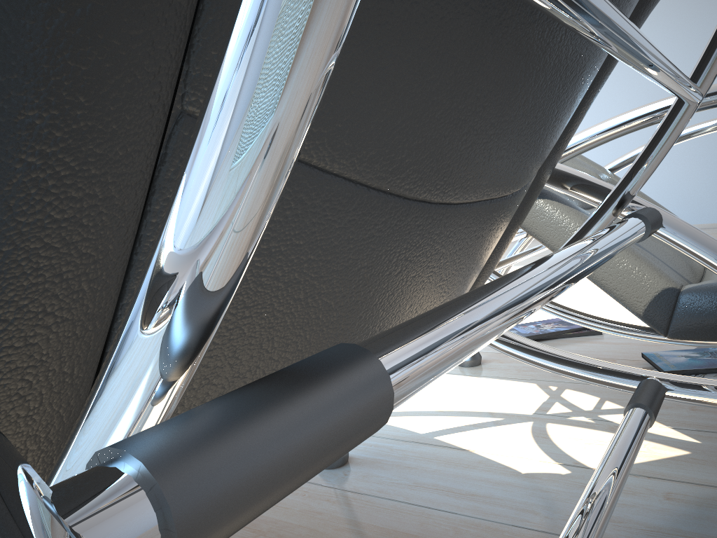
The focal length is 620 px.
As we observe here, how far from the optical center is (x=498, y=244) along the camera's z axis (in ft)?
2.38

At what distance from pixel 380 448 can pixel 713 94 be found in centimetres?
95

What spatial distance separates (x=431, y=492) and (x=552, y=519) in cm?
23

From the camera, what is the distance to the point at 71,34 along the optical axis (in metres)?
0.18

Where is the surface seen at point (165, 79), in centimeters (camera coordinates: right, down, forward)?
(-7, -7, 22)

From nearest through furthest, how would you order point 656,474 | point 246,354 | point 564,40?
point 246,354 → point 564,40 → point 656,474

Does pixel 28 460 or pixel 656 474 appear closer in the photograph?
pixel 28 460

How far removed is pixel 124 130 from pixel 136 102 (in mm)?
11

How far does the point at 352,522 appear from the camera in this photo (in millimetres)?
1095

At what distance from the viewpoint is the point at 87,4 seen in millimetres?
183

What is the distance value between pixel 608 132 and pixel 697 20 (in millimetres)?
4981

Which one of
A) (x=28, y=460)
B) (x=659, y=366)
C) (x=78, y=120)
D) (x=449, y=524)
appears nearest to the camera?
(x=78, y=120)

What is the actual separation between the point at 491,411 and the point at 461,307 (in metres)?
1.36

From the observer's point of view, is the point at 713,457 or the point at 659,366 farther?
the point at 659,366

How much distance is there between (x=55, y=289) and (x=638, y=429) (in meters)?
0.57

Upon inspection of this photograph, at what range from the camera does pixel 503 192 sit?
467 mm

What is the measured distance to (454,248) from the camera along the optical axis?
0.45m

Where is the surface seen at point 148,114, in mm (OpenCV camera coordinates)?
(-76, -56, 224)

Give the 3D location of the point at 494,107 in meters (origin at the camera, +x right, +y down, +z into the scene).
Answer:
(0.08, -0.09, 0.36)

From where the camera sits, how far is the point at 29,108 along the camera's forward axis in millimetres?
189

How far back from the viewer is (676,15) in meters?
5.03

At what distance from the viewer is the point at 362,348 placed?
0.20 metres

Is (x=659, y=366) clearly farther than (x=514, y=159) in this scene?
Yes
